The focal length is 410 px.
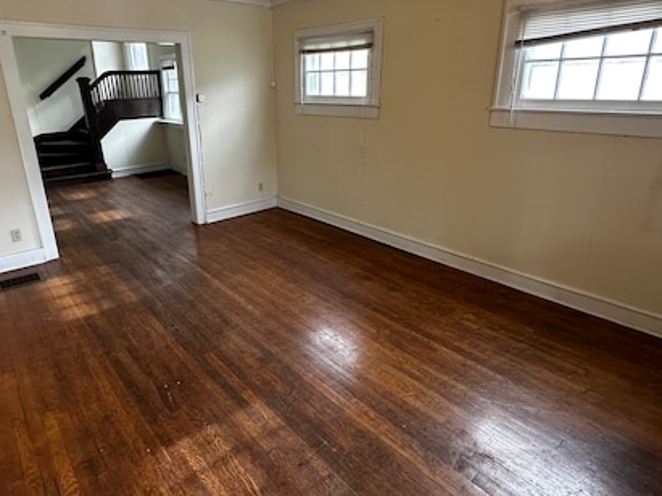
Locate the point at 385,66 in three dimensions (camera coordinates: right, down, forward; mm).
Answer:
(467, -1635, 3647)

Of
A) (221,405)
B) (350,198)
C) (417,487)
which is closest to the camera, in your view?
(417,487)

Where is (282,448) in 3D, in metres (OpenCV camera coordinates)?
(-0.23, 0.88, 1.86)

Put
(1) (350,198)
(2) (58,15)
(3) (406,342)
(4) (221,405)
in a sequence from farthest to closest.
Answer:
(1) (350,198), (2) (58,15), (3) (406,342), (4) (221,405)

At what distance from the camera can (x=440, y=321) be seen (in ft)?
9.44

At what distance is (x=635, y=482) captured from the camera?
1822 millimetres

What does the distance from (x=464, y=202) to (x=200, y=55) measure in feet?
10.0

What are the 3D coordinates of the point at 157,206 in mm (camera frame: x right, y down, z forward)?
(-2363, -561, 5264)

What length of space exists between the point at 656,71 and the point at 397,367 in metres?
2.21

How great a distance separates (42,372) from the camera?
7.32 feet

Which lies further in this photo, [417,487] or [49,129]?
[49,129]

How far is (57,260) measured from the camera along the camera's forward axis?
3624mm

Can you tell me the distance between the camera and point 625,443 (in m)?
2.00

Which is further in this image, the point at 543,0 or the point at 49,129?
the point at 49,129

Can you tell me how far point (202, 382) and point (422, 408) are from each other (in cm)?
116

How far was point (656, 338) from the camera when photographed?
2.75 m

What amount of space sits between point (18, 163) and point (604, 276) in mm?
4576

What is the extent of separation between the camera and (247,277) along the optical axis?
3404 mm

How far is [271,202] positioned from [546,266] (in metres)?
3.28

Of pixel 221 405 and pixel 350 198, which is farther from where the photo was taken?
pixel 350 198

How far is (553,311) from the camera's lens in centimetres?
303

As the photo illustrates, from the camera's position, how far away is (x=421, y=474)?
1.79m

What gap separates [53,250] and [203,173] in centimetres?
171
